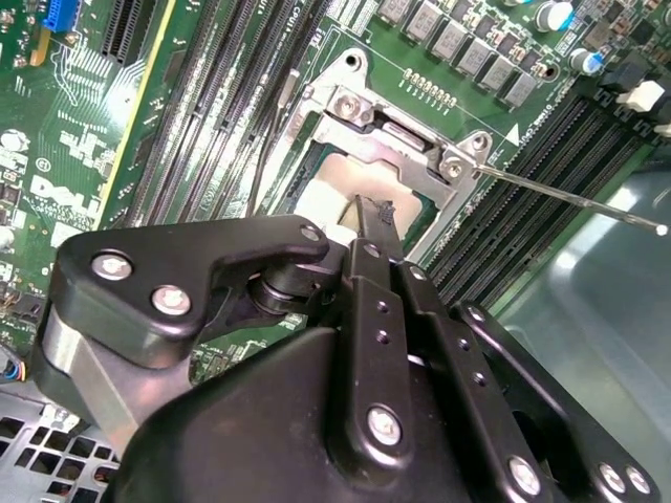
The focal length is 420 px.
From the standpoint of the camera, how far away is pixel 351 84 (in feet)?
0.464

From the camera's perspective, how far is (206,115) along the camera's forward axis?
0.145m

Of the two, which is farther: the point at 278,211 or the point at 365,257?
the point at 278,211

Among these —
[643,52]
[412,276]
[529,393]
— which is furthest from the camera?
[643,52]

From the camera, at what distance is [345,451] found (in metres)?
0.059

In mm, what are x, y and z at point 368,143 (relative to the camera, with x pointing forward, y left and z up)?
(147, -12, 38)

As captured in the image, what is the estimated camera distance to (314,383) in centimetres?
7.3

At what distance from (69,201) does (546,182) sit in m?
0.188

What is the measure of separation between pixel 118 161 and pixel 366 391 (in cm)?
9.9

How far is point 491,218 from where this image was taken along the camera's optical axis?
17.0cm

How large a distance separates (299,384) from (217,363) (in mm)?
150

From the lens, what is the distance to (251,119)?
147 mm

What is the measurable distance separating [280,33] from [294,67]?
0.037ft

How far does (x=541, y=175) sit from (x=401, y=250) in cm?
7.0

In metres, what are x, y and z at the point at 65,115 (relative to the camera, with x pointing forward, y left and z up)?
(0.145, 0.095, 0.047)

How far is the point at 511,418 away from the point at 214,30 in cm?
13.6

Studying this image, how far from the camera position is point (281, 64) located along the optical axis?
5.45 inches

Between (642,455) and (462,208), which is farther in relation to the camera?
(462,208)

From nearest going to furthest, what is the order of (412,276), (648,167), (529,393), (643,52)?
(529,393) → (412,276) → (643,52) → (648,167)

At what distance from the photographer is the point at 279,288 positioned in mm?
109

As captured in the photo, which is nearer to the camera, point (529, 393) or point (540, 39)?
point (529, 393)

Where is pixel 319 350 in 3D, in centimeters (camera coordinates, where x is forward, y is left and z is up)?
(8.1, 0.3, -2.0)

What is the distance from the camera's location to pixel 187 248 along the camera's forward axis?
83 mm
